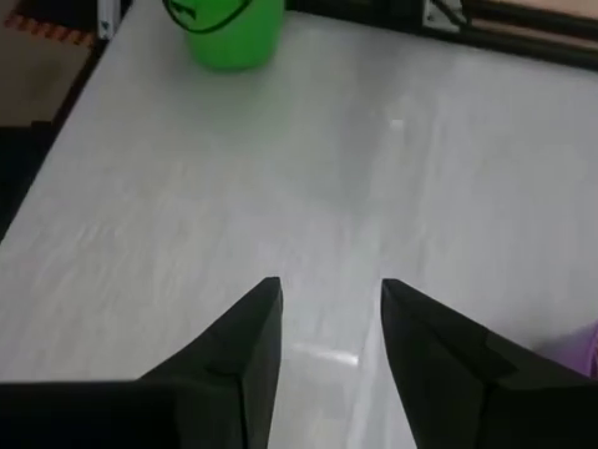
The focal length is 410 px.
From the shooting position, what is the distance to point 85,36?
525 mm

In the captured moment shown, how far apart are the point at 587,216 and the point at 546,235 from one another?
58 mm

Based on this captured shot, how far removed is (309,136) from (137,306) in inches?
10.42

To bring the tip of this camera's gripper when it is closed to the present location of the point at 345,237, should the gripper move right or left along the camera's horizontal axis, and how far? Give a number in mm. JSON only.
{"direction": "right", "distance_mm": 41}

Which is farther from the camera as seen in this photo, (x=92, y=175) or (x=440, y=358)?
(x=92, y=175)

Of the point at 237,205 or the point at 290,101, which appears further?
the point at 290,101

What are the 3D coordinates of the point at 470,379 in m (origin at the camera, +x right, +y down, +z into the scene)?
(0.027, 0.024, 0.063)

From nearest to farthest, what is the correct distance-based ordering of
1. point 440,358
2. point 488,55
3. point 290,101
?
point 440,358, point 290,101, point 488,55

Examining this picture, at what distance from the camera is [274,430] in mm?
366

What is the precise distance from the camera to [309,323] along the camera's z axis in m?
0.401

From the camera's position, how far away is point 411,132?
486mm

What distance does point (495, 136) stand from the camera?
0.489 m

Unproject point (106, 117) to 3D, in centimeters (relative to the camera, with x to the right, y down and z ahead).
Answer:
(-22.7, -12.6, 47.3)

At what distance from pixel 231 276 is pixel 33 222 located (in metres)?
0.220

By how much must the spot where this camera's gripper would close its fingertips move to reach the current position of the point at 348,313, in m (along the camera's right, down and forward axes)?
(0.040, 0.070, 0.297)

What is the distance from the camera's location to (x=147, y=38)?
51.9 cm

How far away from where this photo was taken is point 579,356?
11.70 inches

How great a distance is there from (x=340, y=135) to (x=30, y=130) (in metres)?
0.366

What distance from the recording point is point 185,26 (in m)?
0.440

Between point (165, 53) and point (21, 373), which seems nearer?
point (21, 373)

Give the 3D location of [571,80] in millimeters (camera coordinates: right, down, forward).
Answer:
(352, -186, 525)

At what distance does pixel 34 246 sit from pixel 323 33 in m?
0.430

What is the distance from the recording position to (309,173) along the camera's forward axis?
460 millimetres

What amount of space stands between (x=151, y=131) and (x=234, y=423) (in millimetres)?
462

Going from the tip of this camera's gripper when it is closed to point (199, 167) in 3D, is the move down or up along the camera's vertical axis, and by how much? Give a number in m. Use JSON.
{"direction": "up", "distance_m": 0.083}

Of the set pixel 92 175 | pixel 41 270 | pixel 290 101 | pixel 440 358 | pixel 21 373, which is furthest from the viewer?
pixel 290 101

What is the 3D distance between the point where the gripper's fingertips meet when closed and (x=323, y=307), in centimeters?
30.6
